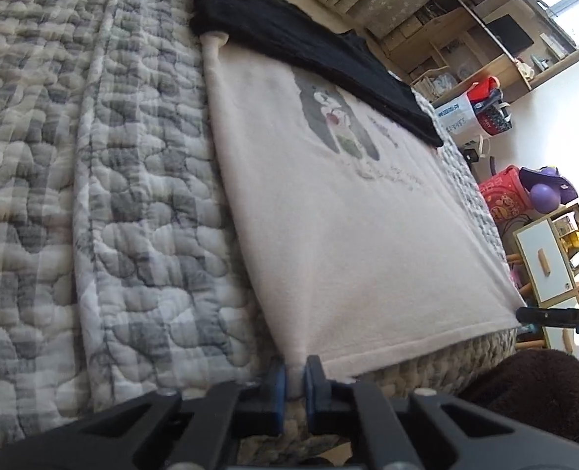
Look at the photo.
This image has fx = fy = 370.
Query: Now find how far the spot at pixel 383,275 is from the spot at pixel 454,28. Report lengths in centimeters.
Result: 271.5 centimeters
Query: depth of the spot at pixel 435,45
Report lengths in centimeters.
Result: 231.0 centimeters
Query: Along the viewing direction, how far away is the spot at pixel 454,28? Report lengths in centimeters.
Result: 218.3 centimeters
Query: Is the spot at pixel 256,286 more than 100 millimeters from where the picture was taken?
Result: yes
